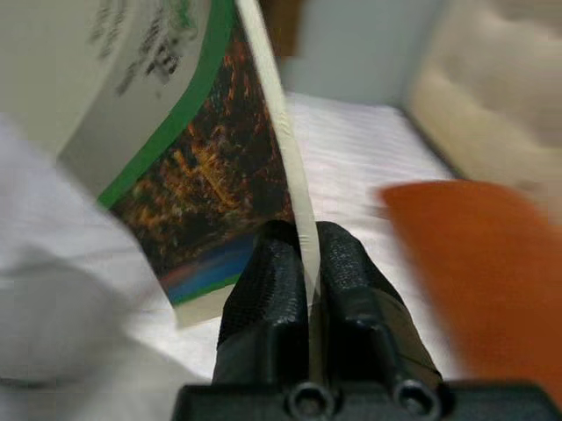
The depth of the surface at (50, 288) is 29.6 cm.
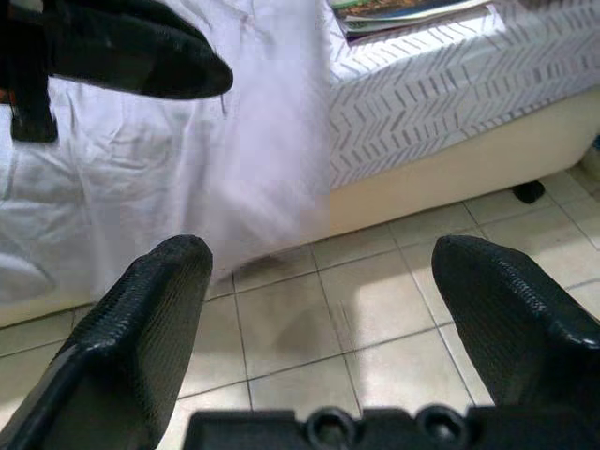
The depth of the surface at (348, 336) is 74.0 cm.
